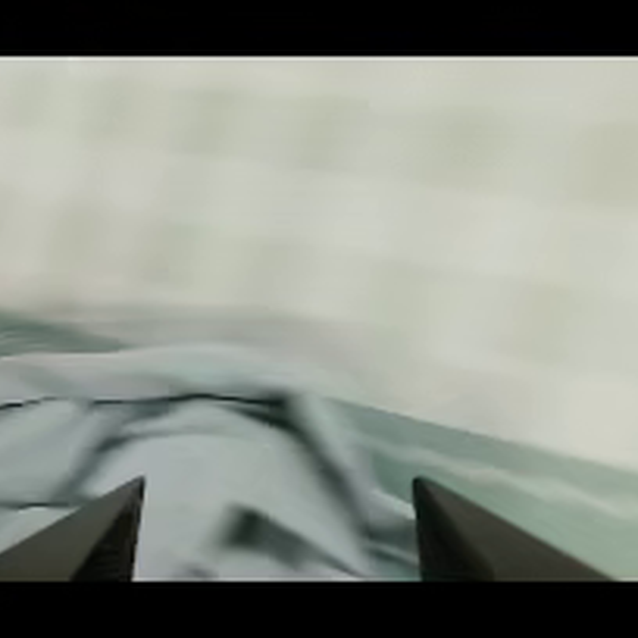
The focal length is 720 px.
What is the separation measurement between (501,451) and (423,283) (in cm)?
9.3

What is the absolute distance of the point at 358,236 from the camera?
392mm

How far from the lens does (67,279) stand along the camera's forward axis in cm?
47.9

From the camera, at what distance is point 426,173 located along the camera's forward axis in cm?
37.8

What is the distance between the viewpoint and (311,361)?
0.399 m

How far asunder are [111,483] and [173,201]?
0.575 feet

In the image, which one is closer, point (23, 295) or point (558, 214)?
point (558, 214)

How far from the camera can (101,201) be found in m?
0.469

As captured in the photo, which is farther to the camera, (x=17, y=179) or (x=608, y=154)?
(x=17, y=179)

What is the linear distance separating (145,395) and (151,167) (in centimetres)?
14.7

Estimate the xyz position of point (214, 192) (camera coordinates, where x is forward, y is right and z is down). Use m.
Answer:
(0.432, -0.063, -0.076)

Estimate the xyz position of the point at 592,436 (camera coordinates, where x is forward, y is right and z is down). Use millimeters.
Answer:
(338, 126, 55)

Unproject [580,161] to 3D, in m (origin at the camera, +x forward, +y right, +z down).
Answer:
(0.346, 0.121, -0.073)

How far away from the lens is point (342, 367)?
391 millimetres

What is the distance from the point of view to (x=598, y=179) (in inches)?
13.49

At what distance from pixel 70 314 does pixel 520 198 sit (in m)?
0.296

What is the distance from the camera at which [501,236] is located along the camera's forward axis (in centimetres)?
35.9

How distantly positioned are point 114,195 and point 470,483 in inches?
11.24

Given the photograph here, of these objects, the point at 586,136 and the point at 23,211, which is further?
the point at 23,211

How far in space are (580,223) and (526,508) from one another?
137mm

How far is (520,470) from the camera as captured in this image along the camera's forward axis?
0.351 meters
